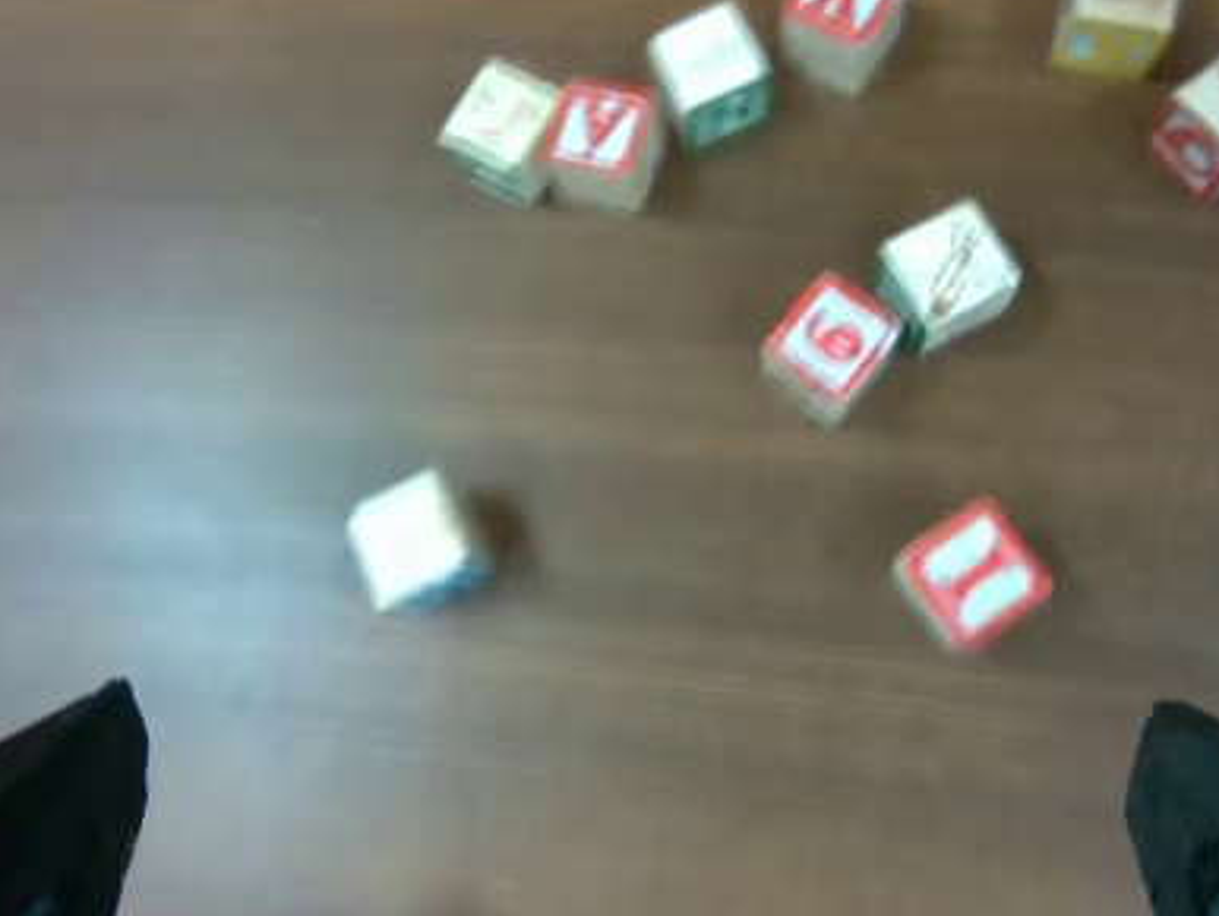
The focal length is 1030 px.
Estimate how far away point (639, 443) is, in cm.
33.1
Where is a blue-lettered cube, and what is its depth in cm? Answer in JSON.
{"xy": [705, 58], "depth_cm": 32.7}
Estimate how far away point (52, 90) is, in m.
0.40
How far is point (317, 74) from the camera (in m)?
0.39
